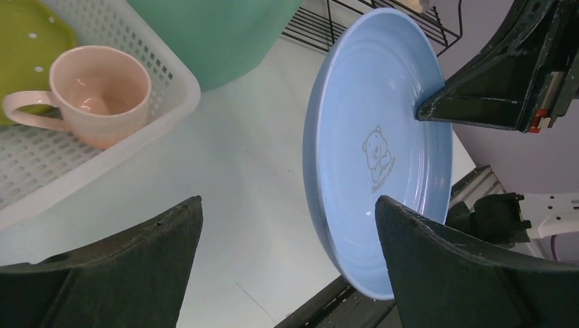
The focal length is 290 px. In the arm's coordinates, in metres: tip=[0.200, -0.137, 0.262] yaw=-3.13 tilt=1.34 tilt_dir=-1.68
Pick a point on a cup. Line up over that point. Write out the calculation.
Cup: at (99, 80)
Where the gripper would land: (195, 261)
Error right in the picture ~ -0.144 m
Error up in the picture ~ 0.188 m
Picture right, in the arm's axes = (cos(yaw), sin(yaw)) = (cos(-3.13), sin(-3.13)) = (-1.000, -0.012)
Picture up, in the arm's axes = (-sin(yaw), cos(yaw)) = (0.012, -1.000)
Move = error right * picture right + error up * picture up = -0.144 * (-1.000, -0.012) + 0.188 * (0.012, -1.000) = (0.146, -0.186) m
Target = tip + move = (0.200, -0.137) + (0.146, -0.186) = (0.346, -0.323) m
Distance to move = sqrt(0.146**2 + (-0.186)**2) = 0.236 m
Already lined up (within 0.02 m)? 0.236 >= 0.02, so no
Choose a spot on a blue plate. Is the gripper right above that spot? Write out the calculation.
Blue plate: at (377, 153)
Where the gripper would land: (195, 261)
Error right in the picture ~ 0.086 m
Error up in the picture ~ 0.057 m
Picture right, in the arm's axes = (cos(yaw), sin(yaw)) = (cos(-3.13), sin(-3.13)) = (-1.000, -0.012)
Picture up, in the arm's axes = (-sin(yaw), cos(yaw)) = (0.012, -1.000)
Move = error right * picture right + error up * picture up = 0.086 * (-1.000, -0.012) + 0.057 * (0.012, -1.000) = (-0.085, -0.058) m
Target = tip + move = (0.200, -0.137) + (-0.085, -0.058) = (0.115, -0.195) m
Distance to move = sqrt((-0.085)**2 + (-0.058)**2) = 0.103 m
Lined up (within 0.02 m)? 0.103 >= 0.02, so no
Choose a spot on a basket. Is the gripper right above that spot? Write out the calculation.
Basket: at (51, 164)
Where the gripper would land: (195, 261)
Error right in the picture ~ -0.171 m
Error up in the picture ~ 0.093 m
Picture right, in the arm's axes = (cos(yaw), sin(yaw)) = (cos(-3.13), sin(-3.13)) = (-1.000, -0.012)
Picture up, in the arm's axes = (-sin(yaw), cos(yaw)) = (0.012, -1.000)
Move = error right * picture right + error up * picture up = -0.171 * (-1.000, -0.012) + 0.093 * (0.012, -1.000) = (0.172, -0.091) m
Target = tip + move = (0.200, -0.137) + (0.172, -0.091) = (0.372, -0.228) m
Distance to move = sqrt(0.172**2 + (-0.091)**2) = 0.195 m
Lined up (within 0.02 m)? 0.195 >= 0.02, so no
